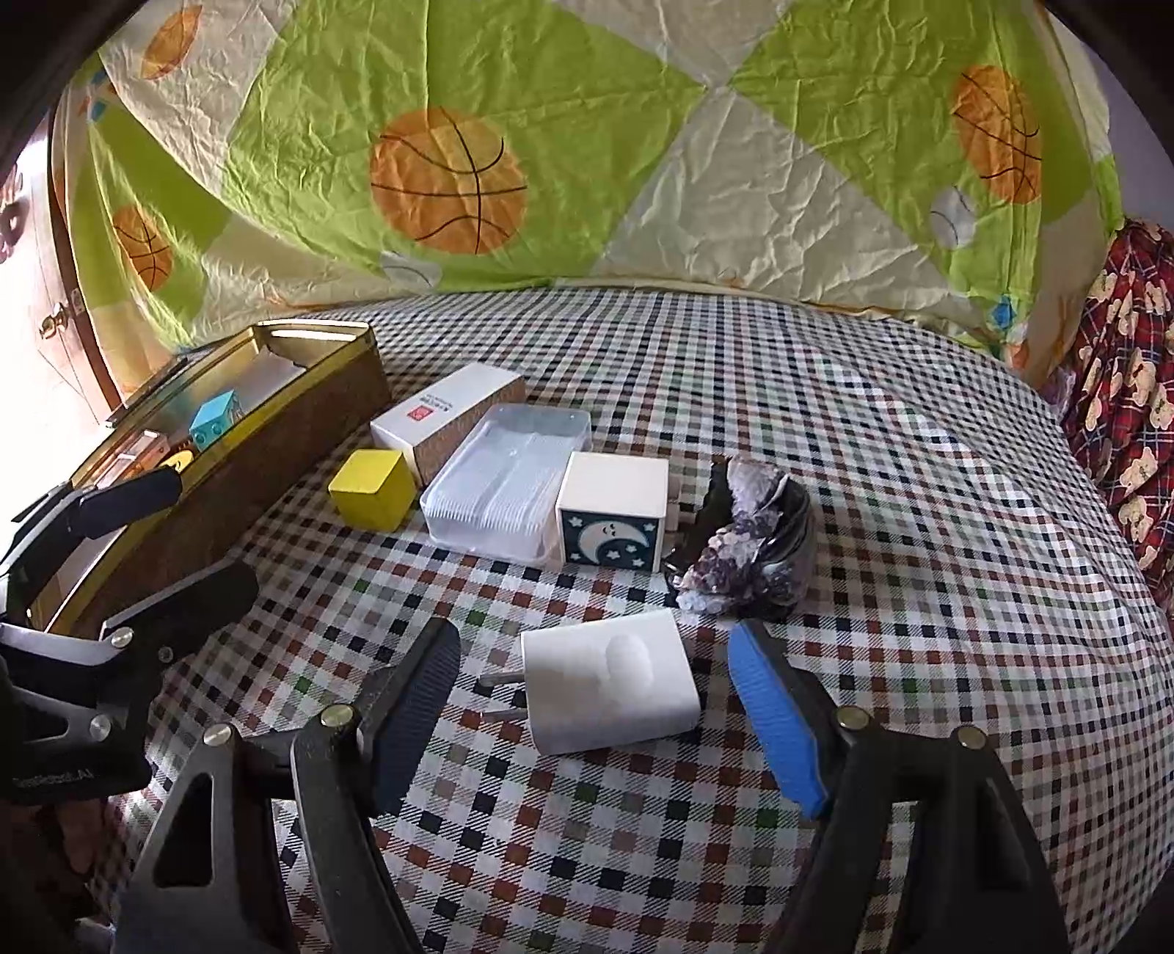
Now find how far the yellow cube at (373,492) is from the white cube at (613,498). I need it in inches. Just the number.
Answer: 4.0
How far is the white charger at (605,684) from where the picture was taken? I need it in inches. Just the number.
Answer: 4.6
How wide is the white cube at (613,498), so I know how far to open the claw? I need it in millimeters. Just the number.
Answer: 38
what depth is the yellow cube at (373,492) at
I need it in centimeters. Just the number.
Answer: 17.3
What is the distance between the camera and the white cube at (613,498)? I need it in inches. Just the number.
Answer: 6.2
